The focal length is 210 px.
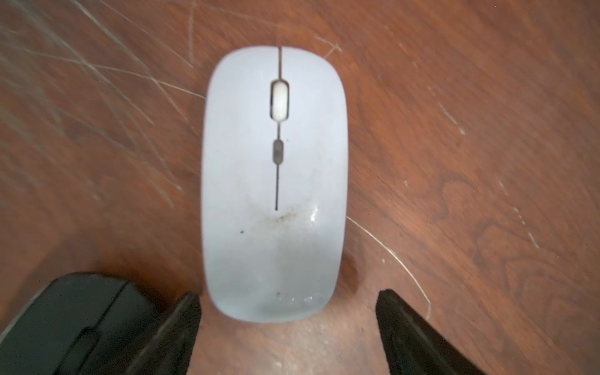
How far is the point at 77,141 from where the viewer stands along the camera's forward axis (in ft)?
0.314

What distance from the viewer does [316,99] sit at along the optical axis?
9.0cm

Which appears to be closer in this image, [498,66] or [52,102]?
[52,102]

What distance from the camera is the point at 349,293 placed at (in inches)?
4.44

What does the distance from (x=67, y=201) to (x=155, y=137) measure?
0.048 metres

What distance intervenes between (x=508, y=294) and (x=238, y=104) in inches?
7.12

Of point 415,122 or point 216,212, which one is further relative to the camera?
point 415,122

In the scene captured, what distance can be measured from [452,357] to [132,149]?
0.144 meters

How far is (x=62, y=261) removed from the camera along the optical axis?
0.097 meters

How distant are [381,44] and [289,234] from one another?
104 mm

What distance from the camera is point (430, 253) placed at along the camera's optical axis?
0.387 feet

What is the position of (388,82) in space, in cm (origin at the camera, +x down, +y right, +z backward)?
(-5.1, 5.3, -11.2)

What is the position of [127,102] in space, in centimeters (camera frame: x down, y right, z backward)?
(-3.5, -7.5, -9.7)

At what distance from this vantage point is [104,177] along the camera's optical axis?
0.320 feet

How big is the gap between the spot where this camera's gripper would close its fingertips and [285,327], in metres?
0.022

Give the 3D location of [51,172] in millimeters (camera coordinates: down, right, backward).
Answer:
(-5, -108, -95)

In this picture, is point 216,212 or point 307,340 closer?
point 216,212

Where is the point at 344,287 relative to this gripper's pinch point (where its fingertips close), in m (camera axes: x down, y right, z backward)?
(0.001, 0.028, -0.017)

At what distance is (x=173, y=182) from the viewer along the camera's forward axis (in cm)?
10.1

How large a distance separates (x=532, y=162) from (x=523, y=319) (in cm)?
8.8

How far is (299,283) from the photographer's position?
0.087 m

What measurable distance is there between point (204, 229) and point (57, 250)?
0.075 m

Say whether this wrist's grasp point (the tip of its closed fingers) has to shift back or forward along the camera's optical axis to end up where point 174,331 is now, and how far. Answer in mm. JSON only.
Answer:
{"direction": "back", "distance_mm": 21}

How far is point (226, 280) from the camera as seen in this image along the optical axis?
0.273ft

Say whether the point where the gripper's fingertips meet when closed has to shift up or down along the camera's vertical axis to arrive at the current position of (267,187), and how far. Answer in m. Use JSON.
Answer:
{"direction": "up", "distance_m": 0.049}
